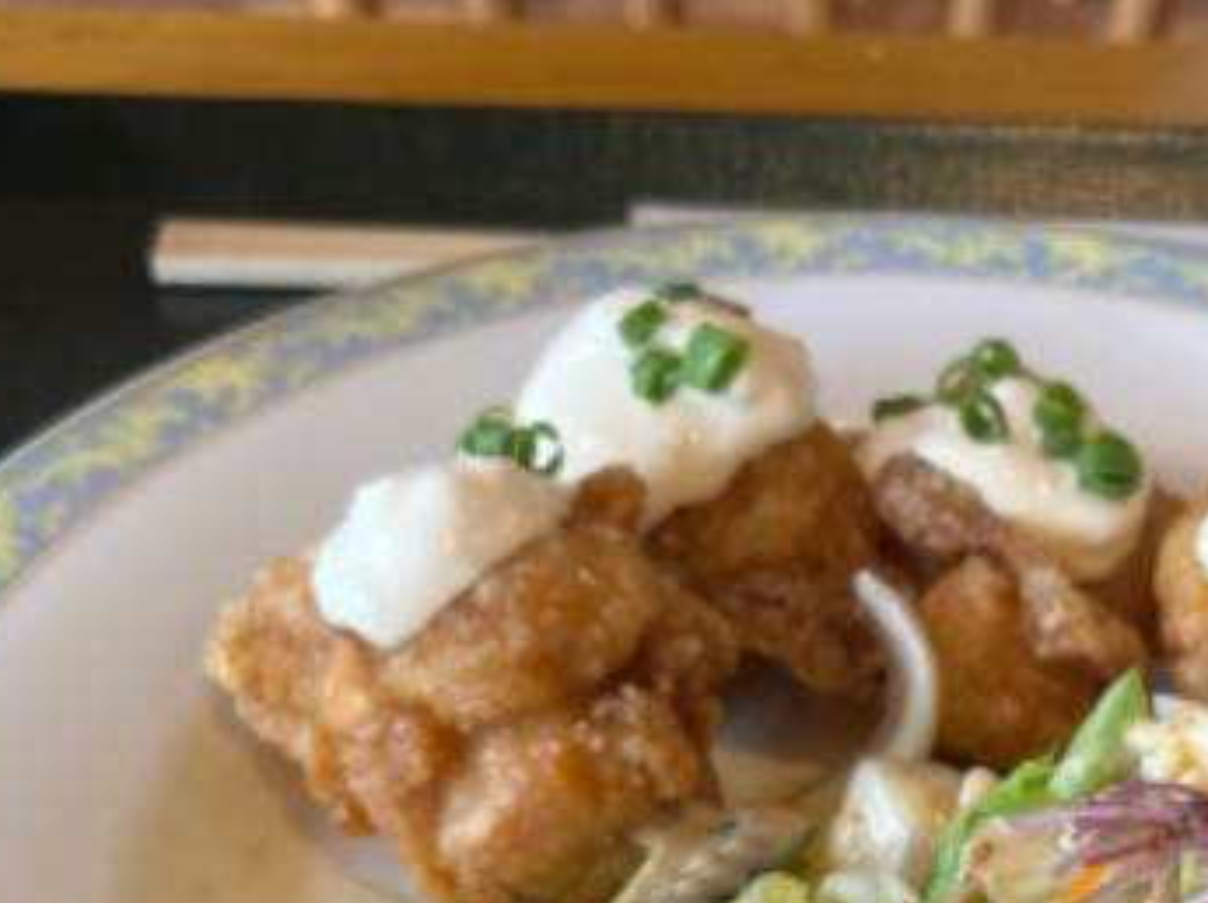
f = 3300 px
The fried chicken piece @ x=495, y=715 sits 0.350 m from the camera.
